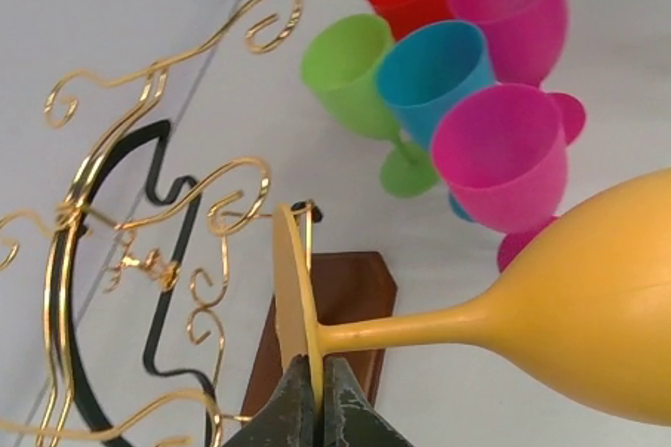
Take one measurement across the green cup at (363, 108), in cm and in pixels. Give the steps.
Physical size: about 18.1 cm
Opposite edges: (335, 22), (391, 194)
Apparent size = sqrt((391 - 335)^2 + (194 - 22)^2) = 181 px
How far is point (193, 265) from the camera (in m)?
0.713
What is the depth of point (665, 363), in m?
0.141
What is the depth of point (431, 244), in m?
0.558
